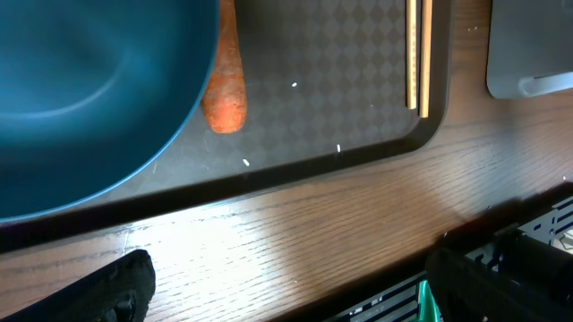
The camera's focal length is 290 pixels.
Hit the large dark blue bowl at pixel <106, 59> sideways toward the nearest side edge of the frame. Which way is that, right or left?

left

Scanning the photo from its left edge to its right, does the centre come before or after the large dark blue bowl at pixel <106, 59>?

after

